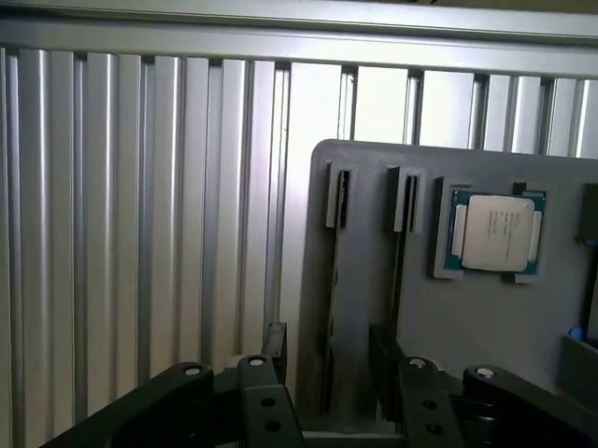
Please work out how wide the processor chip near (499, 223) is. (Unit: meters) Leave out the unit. 0.038
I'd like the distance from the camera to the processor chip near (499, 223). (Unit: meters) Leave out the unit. 0.205
